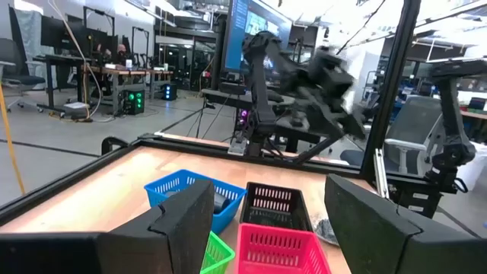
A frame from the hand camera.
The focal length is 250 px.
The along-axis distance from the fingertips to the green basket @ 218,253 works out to 14.7 centimetres.
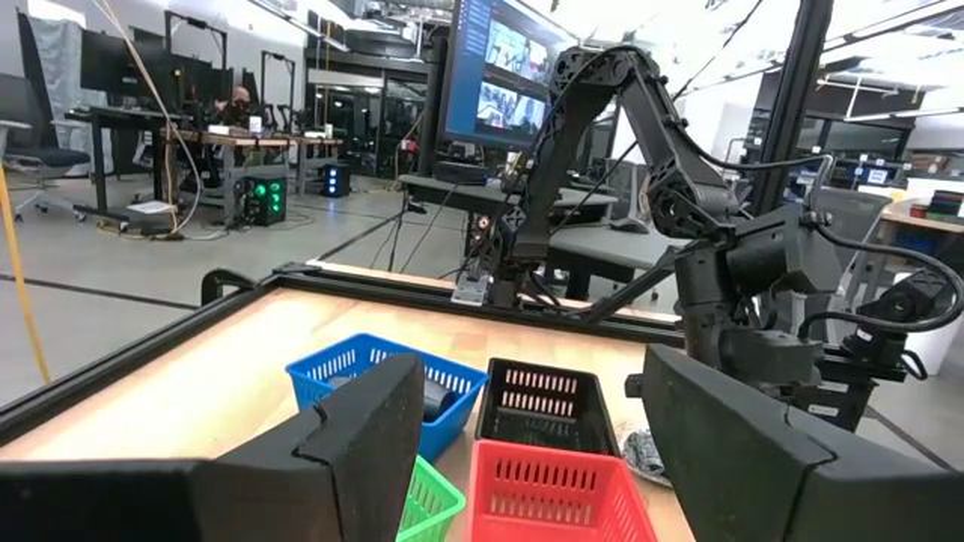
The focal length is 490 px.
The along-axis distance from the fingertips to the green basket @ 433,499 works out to 14.8 centimetres.
